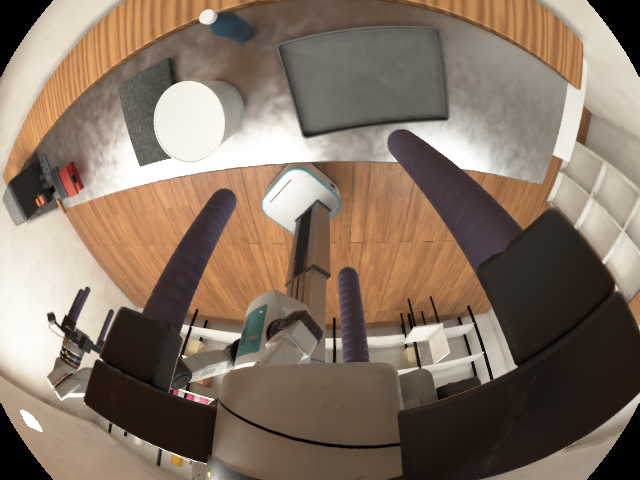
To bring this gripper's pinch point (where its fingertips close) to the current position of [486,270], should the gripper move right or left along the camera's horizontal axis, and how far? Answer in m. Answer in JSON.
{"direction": "right", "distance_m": 0.032}

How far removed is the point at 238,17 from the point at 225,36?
5.6cm

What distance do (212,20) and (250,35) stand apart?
194 mm

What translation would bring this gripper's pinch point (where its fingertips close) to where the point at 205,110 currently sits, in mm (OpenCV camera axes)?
(-271, -283, 255)

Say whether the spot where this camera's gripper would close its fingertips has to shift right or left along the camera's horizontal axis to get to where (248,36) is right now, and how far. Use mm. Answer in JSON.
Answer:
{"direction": "left", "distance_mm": 192}

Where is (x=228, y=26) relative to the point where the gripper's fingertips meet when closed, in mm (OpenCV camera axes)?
(-200, -440, 132)

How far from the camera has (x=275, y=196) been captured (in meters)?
1.497

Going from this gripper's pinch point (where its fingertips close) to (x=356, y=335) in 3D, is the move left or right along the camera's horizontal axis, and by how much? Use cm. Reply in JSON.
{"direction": "right", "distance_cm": 2.1}

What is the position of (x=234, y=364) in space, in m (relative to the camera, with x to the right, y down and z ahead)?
(-0.356, 0.519, 0.749)

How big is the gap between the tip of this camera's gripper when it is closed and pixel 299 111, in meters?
0.539

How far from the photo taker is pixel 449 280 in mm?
2541

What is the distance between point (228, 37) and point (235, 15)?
6.6cm

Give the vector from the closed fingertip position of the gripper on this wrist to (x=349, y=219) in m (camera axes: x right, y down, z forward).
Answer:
(0.265, -0.165, 1.797)

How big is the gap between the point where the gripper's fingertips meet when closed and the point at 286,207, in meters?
1.458

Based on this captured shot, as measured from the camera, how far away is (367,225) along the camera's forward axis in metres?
1.976

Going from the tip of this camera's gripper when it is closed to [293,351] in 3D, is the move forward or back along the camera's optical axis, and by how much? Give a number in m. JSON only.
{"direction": "forward", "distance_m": 0.340}

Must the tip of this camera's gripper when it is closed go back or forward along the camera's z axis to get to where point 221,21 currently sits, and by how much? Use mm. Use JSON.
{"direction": "forward", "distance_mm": 107}

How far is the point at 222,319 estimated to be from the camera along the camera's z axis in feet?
11.242

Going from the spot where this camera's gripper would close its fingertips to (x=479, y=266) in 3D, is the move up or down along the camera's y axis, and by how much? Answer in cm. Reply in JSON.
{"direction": "down", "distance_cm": 2.6}

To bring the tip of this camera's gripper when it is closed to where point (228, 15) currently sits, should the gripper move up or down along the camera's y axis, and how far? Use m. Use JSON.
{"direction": "up", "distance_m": 0.456}
